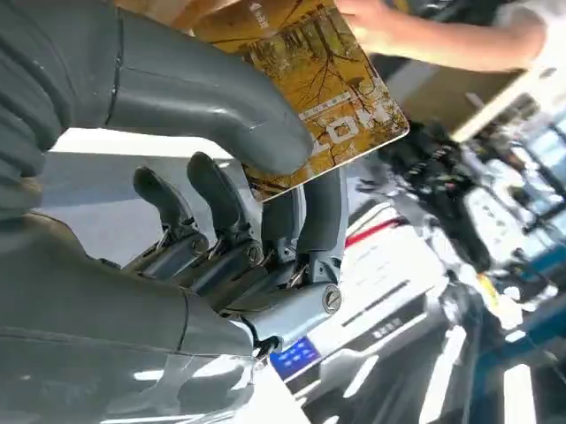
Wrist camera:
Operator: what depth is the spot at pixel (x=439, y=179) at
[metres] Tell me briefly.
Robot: The estimated depth of the spot at pixel (x=439, y=179) from the camera is 1.979m.
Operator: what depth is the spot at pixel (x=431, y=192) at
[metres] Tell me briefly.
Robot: The estimated depth of the spot at pixel (x=431, y=192) from the camera is 1.971m.
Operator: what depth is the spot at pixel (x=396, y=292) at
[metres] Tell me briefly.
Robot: The estimated depth of the spot at pixel (x=396, y=292) from the camera is 7.882m.
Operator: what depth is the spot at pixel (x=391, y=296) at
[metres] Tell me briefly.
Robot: The estimated depth of the spot at pixel (x=391, y=296) from the camera is 7.936m.
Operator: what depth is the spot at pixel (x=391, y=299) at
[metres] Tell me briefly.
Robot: The estimated depth of the spot at pixel (x=391, y=299) from the camera is 7.937m.
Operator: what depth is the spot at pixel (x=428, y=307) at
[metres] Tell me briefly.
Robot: The estimated depth of the spot at pixel (x=428, y=307) from the camera is 7.567m.
